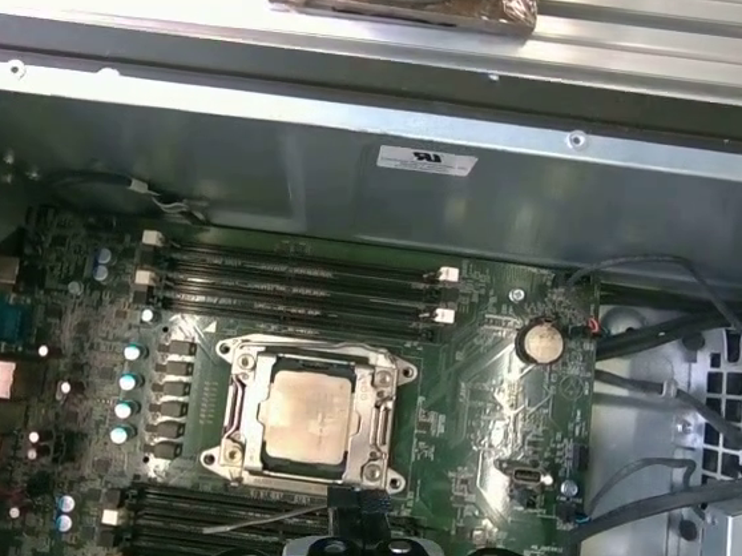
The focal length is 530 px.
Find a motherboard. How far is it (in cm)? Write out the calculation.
Pixel: (228, 371)
Edge pixels: (25, 414), (586, 449)
Span in the image = sqrt((586 - 25)**2 + (449 - 414)**2) = 562 px
Physical span ~ 28.8 cm
Depth = focal length * physical span / span in the image = 530 * 28.8 / 562 = 27.2 cm
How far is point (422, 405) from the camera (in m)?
0.271
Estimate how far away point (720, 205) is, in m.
0.156
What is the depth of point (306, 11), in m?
0.319
